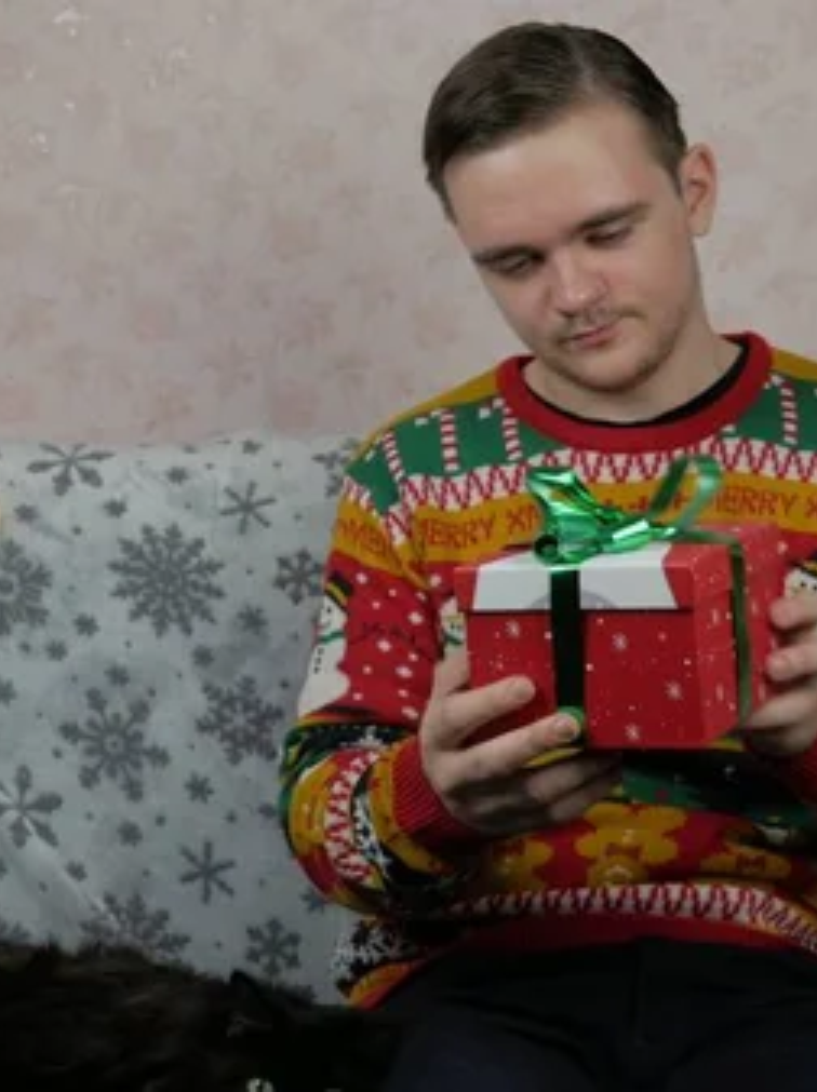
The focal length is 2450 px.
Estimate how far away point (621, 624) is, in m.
1.27
